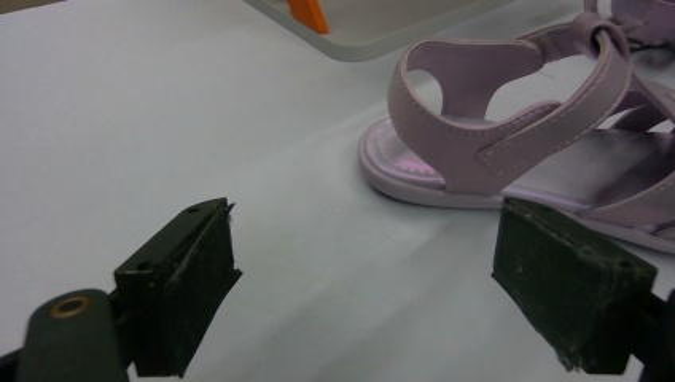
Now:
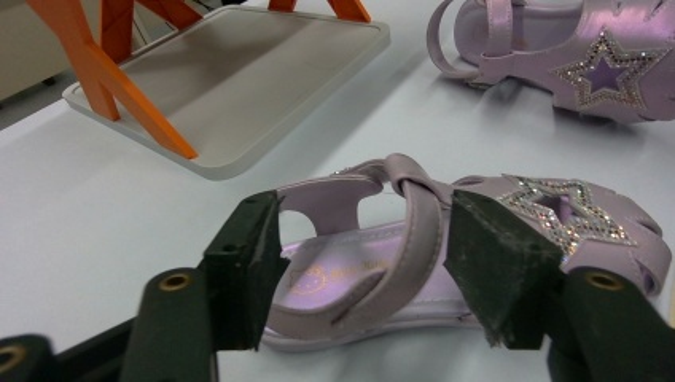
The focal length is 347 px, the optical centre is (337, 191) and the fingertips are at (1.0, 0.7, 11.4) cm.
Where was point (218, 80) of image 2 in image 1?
out of view
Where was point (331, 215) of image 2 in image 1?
[463, 98]
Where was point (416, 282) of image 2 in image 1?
[562, 140]
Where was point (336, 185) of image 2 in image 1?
[496, 52]
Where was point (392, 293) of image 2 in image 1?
[541, 137]
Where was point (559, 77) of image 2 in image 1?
out of view
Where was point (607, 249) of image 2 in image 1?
out of view
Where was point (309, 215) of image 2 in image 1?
[443, 88]
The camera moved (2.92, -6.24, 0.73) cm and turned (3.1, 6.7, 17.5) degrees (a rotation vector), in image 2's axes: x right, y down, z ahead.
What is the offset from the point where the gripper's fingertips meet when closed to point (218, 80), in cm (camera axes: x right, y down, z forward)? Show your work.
Same point in image 1: out of view, so can't triangulate
Depth ≈ 32.3 cm
Right of the camera = (x - centre x) × depth / focal length = (218 - 337) × 32.3 / 347 = -11.1 cm
Down from the camera = (y - centre y) × depth / focal length = (80 - 191) × 32.3 / 347 = -10.3 cm
From the fingertips = (right, down, depth) - fingertips = (-11.1, -10.3, 32.3) - (1.0, 0.7, 11.4) = (-12.1, -11.0, 20.9) cm
Would the fingertips close on that exact spot? no
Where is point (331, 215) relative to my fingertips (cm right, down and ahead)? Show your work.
Same point in image 1: (463, 98)
Lens distortion: small
Without the rotation = (463, 98) rotated by (-3.1, -6.7, -17.5) degrees = (389, 94)
Disparity in y = 94 - 215 = -121 px
Pixels from centre = 94 - 191 = -97 px
Depth = (focal length × move down - pixels from centre × move ahead) / disparity = (347 × (-6.24) - (-97) × 0.73) / (-121) = (-2165.28 - (-70.81)) / (-121) = -2094.47 / (-121) = 17.3 cm
Right of the camera = (x - centre x) × depth / focal length = (331 - 337) × 17.3 / 347 = -0.3 cm
Down from the camera = (y - centre y) × depth / focal length = (215 - 191) × 17.3 / 347 = 1.2 cm
From the fingertips = (right, down, depth) - fingertips = (-0.3, 1.2, 17.3) - (1.0, 0.7, 11.4) = (-1.3, 0.5, 5.9) cm
Would the fingertips close on that exact spot? no
